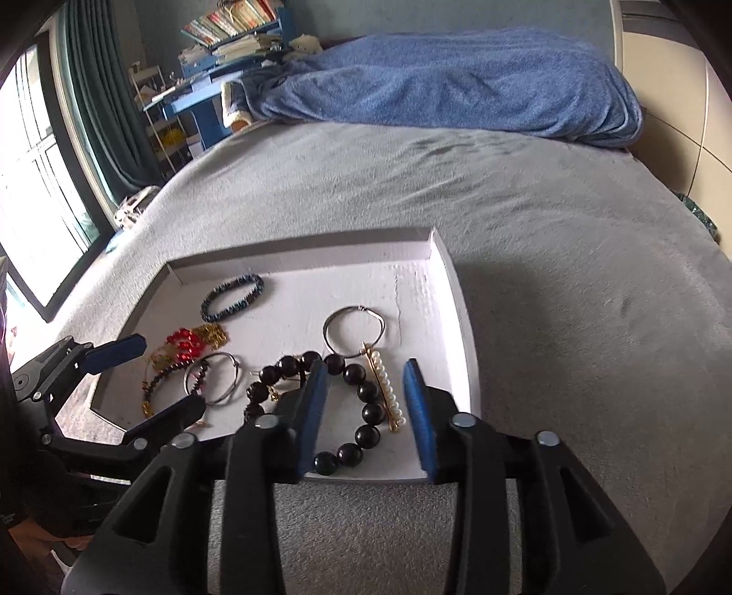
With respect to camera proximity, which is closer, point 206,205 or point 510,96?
point 206,205

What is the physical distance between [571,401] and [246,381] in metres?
0.233

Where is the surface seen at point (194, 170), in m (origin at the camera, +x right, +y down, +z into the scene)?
(-0.405, -0.313, 0.538)

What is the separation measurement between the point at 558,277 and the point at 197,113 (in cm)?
200.5

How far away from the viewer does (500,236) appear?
0.892ft

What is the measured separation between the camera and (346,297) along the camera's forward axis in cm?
23.2

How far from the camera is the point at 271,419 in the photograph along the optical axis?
76 millimetres

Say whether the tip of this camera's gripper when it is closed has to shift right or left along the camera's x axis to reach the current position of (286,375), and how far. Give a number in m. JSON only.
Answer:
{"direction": "left", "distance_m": 0.050}

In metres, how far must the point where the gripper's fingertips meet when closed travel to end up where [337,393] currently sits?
0.056

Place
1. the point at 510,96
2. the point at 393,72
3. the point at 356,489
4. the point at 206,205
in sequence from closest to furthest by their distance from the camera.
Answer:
the point at 356,489 → the point at 206,205 → the point at 510,96 → the point at 393,72

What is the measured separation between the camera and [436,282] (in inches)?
8.75

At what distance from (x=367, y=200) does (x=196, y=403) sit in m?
0.308

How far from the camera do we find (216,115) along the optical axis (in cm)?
142.1

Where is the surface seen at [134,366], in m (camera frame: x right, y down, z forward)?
(-0.220, 0.063, 0.200)

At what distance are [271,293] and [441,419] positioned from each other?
20.6cm

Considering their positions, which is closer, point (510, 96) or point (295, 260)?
point (295, 260)

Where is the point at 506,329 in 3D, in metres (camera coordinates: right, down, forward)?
(0.109, 0.022, 0.194)

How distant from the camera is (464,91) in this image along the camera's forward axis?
58.4cm

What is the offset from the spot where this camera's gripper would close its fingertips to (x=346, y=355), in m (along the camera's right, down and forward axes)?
(-0.013, 0.002, 0.065)

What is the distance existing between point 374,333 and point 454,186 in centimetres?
26.5

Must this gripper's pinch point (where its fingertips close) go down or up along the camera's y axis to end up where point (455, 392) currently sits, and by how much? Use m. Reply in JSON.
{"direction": "down", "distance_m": 0.020}

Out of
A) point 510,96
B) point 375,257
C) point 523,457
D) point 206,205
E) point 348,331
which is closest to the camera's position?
point 523,457

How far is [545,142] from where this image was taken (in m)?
0.517

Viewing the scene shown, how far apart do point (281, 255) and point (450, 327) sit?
164 mm

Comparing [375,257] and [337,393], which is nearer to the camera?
[337,393]

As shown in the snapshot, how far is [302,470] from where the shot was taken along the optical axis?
6.6 cm

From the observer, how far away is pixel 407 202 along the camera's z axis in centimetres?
33.8
